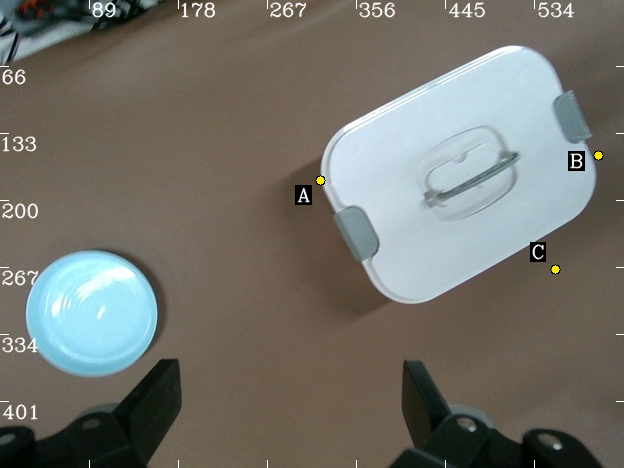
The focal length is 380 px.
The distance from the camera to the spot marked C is 64.9 cm.
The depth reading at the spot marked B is 64.9 cm.
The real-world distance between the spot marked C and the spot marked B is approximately 21.1 cm.
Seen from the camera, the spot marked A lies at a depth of 59.9 cm.
